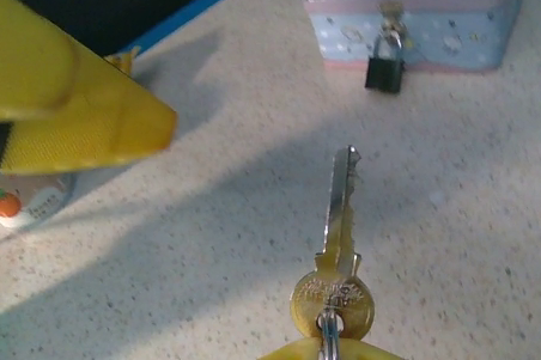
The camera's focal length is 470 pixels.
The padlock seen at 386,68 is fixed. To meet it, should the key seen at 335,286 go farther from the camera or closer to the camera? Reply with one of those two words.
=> farther
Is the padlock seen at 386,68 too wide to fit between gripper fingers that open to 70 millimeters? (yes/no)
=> no
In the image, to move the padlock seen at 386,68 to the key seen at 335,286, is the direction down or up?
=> down
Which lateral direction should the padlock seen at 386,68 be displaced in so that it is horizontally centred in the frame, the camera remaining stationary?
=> left
